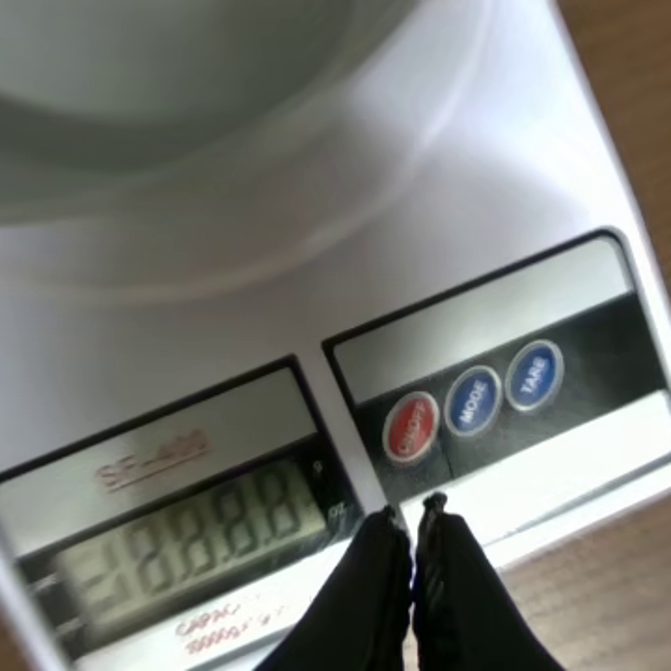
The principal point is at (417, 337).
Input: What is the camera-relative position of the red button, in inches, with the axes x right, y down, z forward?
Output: (-0.1, 0.8, 5.0)
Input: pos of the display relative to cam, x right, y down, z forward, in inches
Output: (-1.9, 1.6, 4.9)
